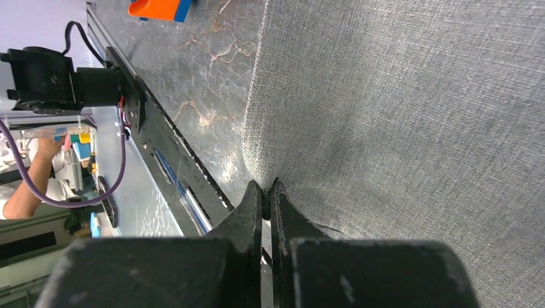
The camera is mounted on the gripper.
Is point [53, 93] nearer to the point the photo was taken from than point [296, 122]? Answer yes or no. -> no
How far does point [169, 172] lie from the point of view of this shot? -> About 37.0 cm from the camera.
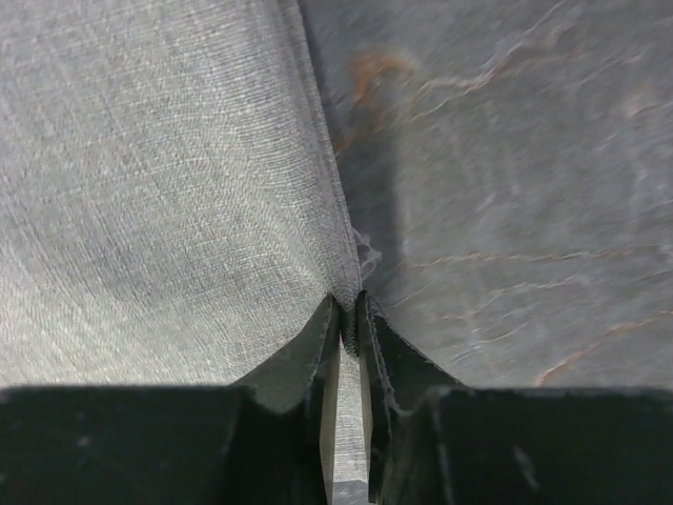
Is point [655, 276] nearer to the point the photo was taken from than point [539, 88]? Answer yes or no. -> no
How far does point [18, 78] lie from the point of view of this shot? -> About 12.2 cm from the camera.
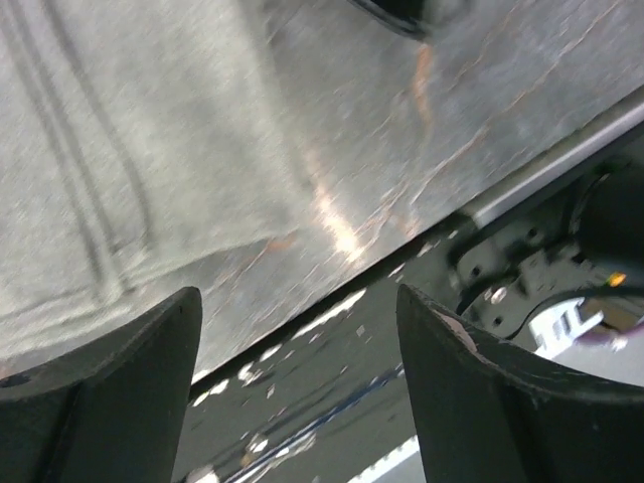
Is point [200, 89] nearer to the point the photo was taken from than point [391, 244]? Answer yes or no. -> yes
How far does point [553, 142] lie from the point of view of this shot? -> About 25.7 cm from the camera.
